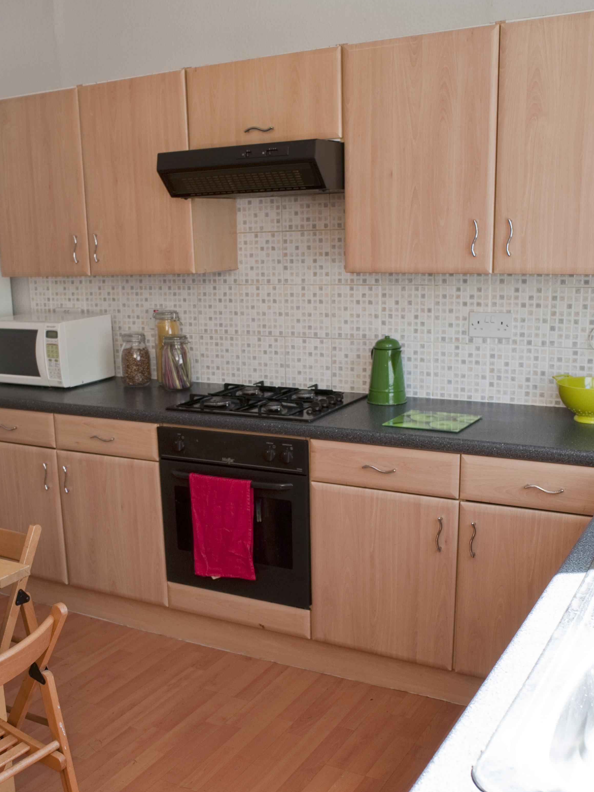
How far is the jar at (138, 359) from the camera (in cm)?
370.5
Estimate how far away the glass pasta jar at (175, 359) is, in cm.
352.0
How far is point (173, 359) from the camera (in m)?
3.46
